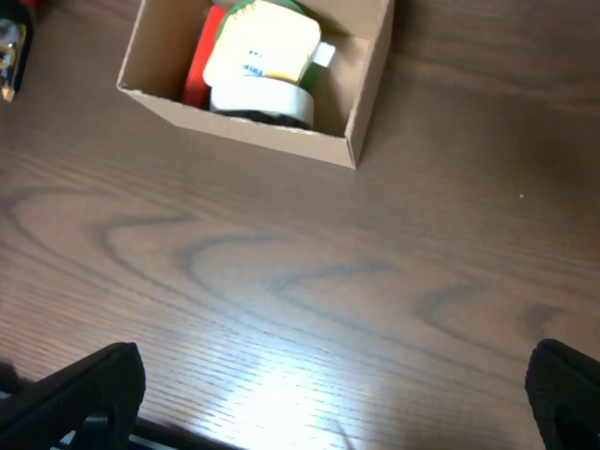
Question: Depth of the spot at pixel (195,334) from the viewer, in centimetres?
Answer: 40.2 cm

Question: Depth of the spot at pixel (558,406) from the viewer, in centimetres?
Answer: 7.9 cm

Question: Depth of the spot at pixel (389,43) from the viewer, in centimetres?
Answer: 38.2 cm

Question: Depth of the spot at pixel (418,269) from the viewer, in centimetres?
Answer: 36.8 cm

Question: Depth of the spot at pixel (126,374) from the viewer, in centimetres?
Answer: 9.4 cm

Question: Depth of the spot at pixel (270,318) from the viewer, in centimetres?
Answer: 38.9 cm

